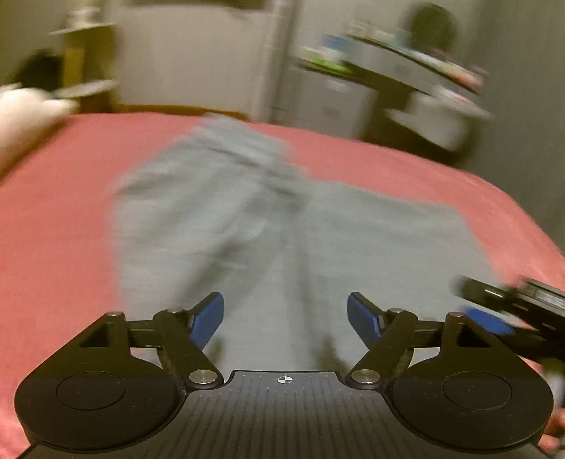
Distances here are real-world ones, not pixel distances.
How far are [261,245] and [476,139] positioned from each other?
1974 millimetres

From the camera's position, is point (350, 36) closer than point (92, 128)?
No

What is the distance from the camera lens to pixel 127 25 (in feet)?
4.168

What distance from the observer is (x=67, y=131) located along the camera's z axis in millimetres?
399

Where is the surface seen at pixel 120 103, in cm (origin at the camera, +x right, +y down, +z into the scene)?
(-118.0, -92.0, 161.0)

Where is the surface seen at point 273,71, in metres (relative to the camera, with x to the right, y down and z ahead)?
(-0.058, -0.992, 1.526)

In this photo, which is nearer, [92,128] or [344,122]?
[92,128]

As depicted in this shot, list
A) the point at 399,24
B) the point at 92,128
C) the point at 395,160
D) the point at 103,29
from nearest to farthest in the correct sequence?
the point at 92,128, the point at 395,160, the point at 103,29, the point at 399,24

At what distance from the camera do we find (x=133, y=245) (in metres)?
0.235

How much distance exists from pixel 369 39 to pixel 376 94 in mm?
431

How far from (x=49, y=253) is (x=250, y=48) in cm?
183.2

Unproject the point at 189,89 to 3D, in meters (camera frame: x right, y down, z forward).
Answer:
(-0.655, -0.987, 1.680)

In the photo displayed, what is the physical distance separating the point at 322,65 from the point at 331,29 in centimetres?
34.0

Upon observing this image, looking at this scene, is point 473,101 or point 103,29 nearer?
point 103,29

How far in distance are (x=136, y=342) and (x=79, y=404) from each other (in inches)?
1.61

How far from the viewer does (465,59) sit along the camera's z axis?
5.052ft

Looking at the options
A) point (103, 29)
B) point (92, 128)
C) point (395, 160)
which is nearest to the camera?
point (92, 128)

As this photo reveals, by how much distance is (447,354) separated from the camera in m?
0.062

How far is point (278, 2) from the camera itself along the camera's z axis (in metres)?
1.291

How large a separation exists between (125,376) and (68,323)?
205mm

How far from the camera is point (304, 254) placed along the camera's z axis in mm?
264

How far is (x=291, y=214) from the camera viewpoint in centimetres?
29.7

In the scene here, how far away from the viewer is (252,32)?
1.493m
